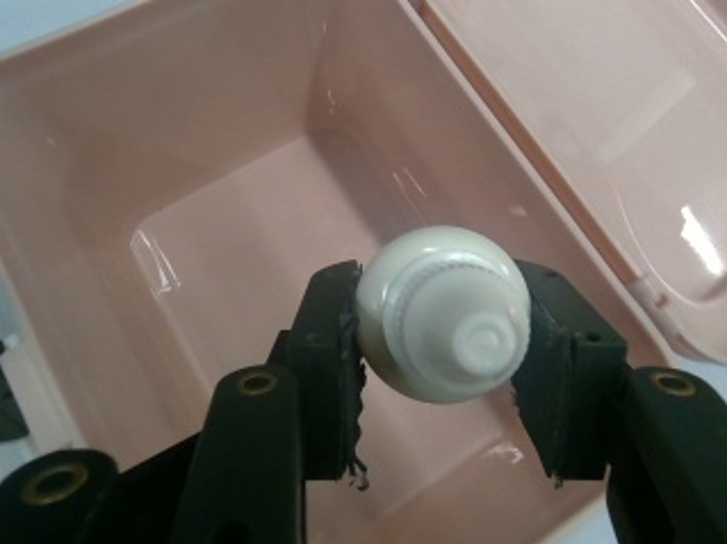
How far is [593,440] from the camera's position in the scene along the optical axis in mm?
74

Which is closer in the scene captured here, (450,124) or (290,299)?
(450,124)

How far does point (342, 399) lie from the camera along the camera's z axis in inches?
2.95

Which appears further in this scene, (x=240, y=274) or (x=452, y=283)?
(x=240, y=274)

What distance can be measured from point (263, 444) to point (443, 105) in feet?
0.52

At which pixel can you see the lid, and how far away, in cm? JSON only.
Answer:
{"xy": [639, 137], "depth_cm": 20.4}

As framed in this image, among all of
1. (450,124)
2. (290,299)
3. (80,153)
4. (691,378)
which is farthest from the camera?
(290,299)

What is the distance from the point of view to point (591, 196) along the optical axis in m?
0.19

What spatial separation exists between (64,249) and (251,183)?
0.11 meters

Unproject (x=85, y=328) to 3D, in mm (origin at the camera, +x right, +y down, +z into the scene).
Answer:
(-97, 20, 179)

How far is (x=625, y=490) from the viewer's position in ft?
0.22

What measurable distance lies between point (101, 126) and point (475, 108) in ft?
0.50

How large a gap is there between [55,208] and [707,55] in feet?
0.98

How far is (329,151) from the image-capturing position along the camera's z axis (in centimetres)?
29.6

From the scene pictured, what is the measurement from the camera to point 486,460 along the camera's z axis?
0.25 meters

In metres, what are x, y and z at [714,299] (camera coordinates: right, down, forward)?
(0.131, 0.010, 0.176)

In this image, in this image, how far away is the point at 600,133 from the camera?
202 mm

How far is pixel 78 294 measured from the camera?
19.0 centimetres

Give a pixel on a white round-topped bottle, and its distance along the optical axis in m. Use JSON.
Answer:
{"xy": [440, 326], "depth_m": 0.077}
